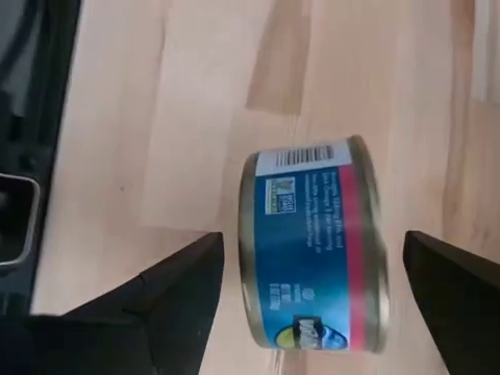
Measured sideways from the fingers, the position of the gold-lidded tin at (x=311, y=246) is 0.3 cm to the left.
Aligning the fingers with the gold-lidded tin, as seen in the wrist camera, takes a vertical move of 0.5 cm up.
